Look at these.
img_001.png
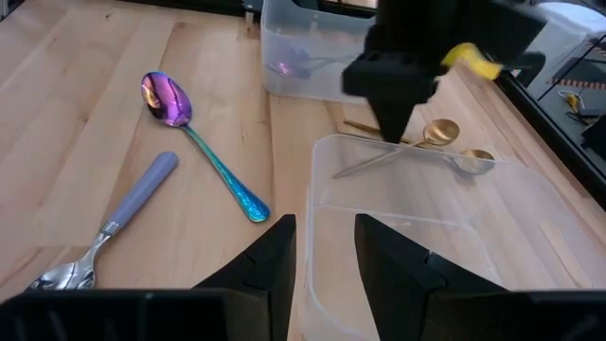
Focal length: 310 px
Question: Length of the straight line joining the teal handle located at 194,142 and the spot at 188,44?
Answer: Around 196 millimetres.

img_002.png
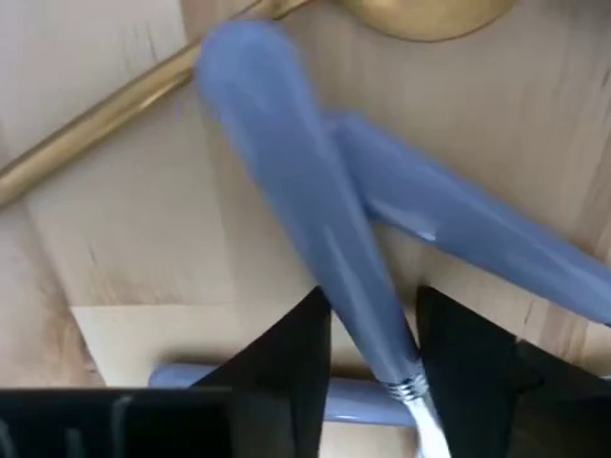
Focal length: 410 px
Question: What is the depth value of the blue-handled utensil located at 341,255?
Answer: Around 81 millimetres.

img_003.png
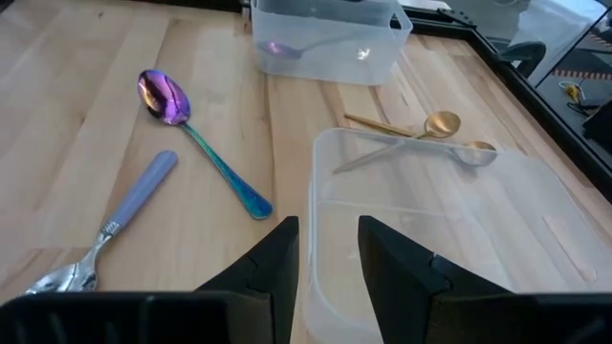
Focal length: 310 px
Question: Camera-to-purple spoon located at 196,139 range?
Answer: Around 302 millimetres.

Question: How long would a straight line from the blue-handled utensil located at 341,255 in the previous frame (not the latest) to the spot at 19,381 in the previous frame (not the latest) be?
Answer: Around 99 millimetres.

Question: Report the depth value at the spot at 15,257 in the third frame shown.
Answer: Around 211 millimetres.

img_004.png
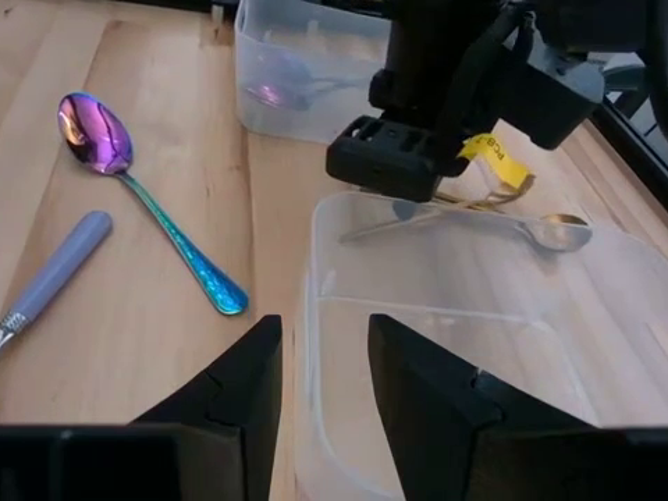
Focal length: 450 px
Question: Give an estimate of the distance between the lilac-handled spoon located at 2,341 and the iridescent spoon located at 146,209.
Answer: Around 118 millimetres.

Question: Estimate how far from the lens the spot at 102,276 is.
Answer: Around 250 millimetres.

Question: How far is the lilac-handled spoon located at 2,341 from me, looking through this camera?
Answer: Around 207 millimetres.

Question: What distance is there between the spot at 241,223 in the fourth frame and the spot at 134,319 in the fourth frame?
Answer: Around 98 millimetres.

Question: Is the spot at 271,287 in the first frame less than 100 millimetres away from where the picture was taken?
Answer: Yep.

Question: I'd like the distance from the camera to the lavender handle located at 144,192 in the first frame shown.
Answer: Around 255 millimetres.

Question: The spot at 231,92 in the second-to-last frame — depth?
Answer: Around 368 millimetres.

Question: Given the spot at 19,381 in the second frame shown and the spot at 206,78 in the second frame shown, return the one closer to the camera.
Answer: The spot at 206,78 in the second frame shown.

